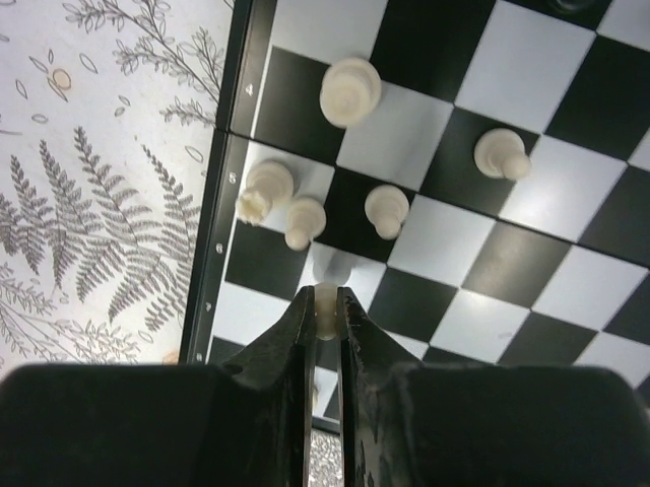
From where the picture was taken, the spot at (468, 51) is about 12.4 centimeters away.
From where the picture was taken, the spot at (111, 334) is about 21.6 centimeters away.
From where the picture was taken, the spot at (551, 194) is about 14.1 centimeters away.
